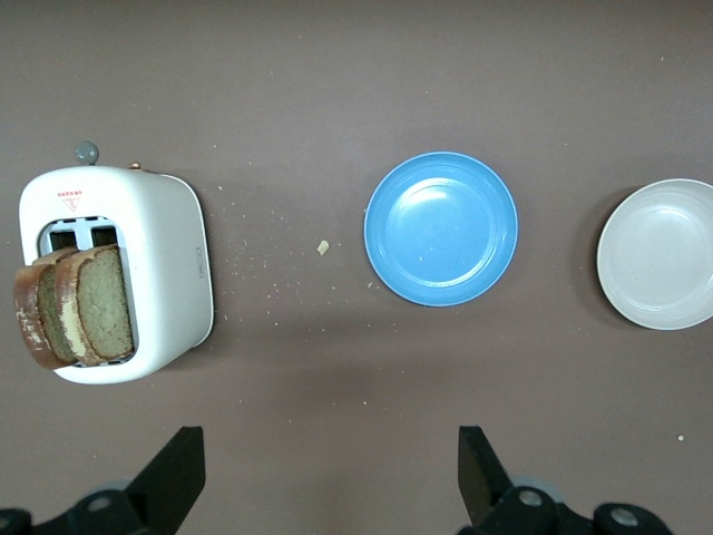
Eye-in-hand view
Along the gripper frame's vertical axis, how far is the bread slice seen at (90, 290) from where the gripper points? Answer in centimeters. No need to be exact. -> up 3 centimeters
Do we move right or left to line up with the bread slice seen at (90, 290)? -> left
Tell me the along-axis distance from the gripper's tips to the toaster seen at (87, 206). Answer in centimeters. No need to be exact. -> 26 centimeters
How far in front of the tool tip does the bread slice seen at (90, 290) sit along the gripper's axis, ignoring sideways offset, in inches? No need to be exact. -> 9 inches
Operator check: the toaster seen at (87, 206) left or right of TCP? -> left
